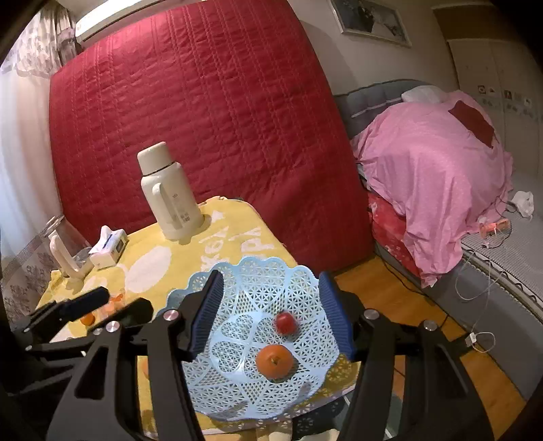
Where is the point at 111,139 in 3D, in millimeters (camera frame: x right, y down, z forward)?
(-835, -438, 809)

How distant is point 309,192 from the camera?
3.529 feet

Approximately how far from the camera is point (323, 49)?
1220 mm

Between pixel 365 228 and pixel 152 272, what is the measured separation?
3.808ft

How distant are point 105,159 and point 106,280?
78.4 cm

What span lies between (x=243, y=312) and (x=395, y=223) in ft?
3.313

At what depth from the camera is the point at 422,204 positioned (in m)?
0.746

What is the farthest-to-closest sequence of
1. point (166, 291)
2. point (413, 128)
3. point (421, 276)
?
point (413, 128)
point (421, 276)
point (166, 291)

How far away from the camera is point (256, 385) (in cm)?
17.5

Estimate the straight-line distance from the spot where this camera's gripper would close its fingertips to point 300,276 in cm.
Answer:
12.7

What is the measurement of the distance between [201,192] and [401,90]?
1.812 metres

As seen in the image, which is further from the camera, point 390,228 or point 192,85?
point 390,228

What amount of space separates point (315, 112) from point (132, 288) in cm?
113.2

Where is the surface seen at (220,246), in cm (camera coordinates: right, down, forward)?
(-10.3, 5.1, 42.9)

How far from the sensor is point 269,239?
16.95 inches

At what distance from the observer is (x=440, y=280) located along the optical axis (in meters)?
0.714

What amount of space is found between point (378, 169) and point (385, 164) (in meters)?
0.070

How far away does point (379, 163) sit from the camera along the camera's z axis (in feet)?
3.397

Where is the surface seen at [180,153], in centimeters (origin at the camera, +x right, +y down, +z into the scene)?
(-43.7, -33.8, 92.3)

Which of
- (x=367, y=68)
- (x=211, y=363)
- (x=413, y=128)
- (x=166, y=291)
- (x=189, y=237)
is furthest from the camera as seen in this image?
(x=367, y=68)

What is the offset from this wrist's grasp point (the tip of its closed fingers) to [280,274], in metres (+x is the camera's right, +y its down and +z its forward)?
(0.013, 0.032, 0.139)

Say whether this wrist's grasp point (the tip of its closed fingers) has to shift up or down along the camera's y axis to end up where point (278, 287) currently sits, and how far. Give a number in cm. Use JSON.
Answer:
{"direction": "down", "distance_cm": 4.9}

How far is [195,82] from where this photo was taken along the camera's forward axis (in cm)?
86.0

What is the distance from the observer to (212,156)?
0.960 meters

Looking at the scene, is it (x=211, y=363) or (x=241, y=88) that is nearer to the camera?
(x=211, y=363)

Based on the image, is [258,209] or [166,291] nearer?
[166,291]

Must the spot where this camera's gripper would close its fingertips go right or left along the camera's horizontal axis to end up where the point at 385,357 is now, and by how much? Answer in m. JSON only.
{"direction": "right", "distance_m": 0.038}
